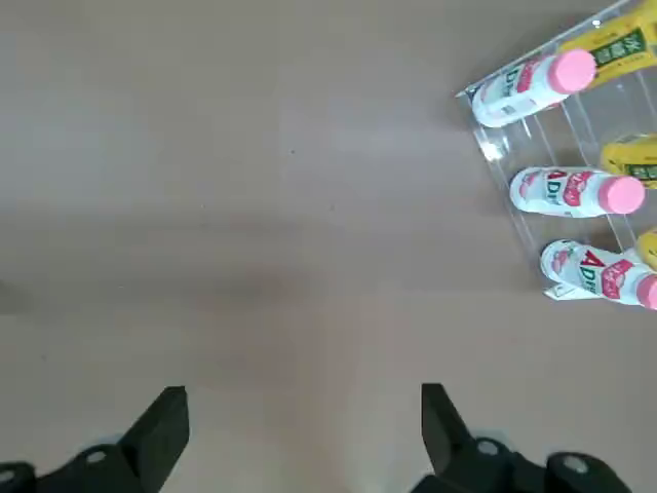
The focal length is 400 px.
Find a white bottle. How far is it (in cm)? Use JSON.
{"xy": [539, 82], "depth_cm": 41.5}
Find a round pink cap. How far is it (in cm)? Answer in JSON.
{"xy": [571, 72], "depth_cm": 38.9}
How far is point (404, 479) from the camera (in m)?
0.691
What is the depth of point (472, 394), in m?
0.665
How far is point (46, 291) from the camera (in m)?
0.616
